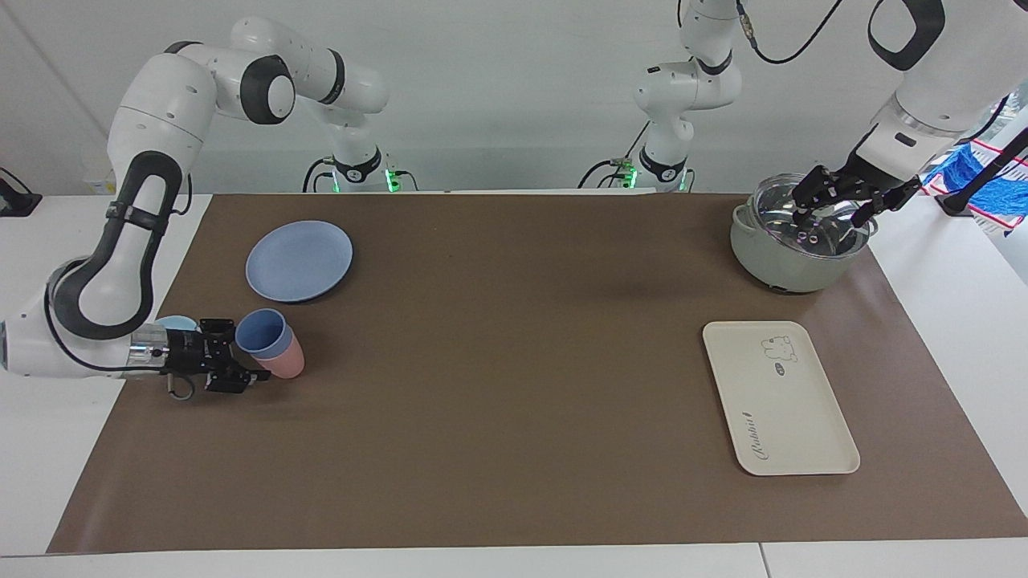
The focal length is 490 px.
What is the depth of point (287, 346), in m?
0.864
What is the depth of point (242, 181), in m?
1.947
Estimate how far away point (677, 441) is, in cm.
89.0
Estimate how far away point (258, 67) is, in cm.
78.7
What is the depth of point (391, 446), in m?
0.874
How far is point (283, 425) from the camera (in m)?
0.895
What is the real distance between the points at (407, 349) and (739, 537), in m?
0.669
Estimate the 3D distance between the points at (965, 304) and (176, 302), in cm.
170.5
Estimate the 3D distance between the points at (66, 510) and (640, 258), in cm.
115.6
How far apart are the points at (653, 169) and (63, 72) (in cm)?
184.8
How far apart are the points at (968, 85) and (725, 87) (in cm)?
66.7
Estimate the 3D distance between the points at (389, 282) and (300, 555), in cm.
53.2
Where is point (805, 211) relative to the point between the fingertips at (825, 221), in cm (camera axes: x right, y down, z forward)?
-4.9, -1.1, -3.3
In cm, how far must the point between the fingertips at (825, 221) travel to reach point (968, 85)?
27.1
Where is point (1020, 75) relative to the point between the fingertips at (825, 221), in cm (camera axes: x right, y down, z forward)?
2.1, -10.6, -26.7
